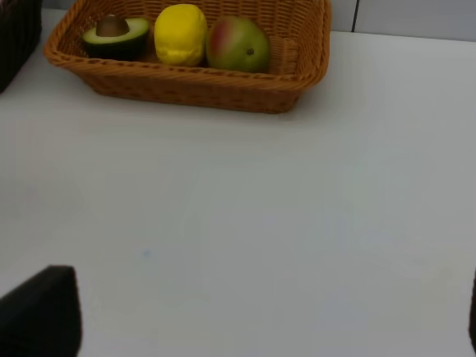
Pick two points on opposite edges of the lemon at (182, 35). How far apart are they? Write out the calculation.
Actual size ~ 5.3 cm
Opposite edges: (154, 35), (205, 35)
Apparent size = 205 - 154 = 51 px
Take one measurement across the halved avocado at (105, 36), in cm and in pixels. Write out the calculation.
Actual size ~ 6.7 cm
Opposite edges: (83, 35), (146, 40)
Apparent size = sqrt((146 - 83)**2 + (40 - 35)**2) = 63 px
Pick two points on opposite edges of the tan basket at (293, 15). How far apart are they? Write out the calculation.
Actual size ~ 28.5 cm
Opposite edges: (55, 29), (328, 53)
Apparent size = sqrt((328 - 55)**2 + (53 - 29)**2) = 274 px
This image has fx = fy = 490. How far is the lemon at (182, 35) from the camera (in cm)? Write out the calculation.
Distance from the camera = focal length * actual size / apparent size = 490 * 5.3 / 51 = 50.9 cm
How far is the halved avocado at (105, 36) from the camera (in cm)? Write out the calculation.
Distance from the camera = focal length * actual size / apparent size = 490 * 6.7 / 63 = 52.1 cm
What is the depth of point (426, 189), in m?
0.460
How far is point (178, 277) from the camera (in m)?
0.392
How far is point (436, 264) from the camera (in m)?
0.404
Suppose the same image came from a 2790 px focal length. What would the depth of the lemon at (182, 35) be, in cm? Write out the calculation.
Distance from the camera = focal length * actual size / apparent size = 2790 * 5.3 / 51 = 289.9 cm
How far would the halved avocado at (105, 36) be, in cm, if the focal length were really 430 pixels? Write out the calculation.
Distance from the camera = focal length * actual size / apparent size = 430 * 6.7 / 63 = 45.7 cm
